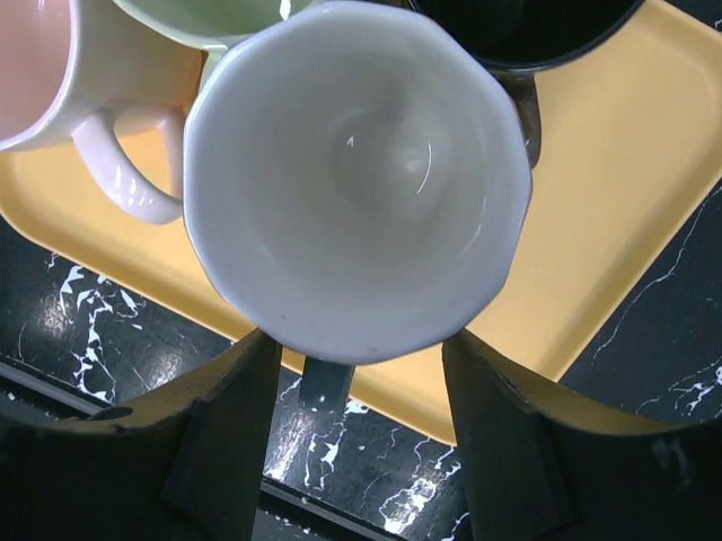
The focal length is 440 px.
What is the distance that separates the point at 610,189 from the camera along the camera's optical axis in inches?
7.87

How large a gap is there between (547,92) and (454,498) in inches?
9.24

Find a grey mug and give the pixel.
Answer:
(357, 169)

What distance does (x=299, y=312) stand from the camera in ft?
0.387

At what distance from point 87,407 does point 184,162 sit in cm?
24.9

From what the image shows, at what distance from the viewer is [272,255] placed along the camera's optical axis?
4.62 inches

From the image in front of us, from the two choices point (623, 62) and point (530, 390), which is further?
point (623, 62)

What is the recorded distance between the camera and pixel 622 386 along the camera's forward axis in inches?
9.26

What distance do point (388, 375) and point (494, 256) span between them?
15.6 cm

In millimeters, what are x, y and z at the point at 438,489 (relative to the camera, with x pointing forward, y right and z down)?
(273, 45, 133)

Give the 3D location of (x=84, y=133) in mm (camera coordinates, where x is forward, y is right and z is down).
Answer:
(138, -89, -45)

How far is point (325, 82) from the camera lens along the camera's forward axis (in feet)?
0.336

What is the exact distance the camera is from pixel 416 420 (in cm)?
24.6

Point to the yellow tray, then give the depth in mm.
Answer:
(632, 180), 197 mm

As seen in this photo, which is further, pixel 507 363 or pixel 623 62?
pixel 623 62

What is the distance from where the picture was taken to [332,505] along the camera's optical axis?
28.6cm

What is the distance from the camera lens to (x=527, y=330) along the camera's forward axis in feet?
0.745

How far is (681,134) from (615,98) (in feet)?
0.109

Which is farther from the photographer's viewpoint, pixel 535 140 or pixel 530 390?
pixel 535 140
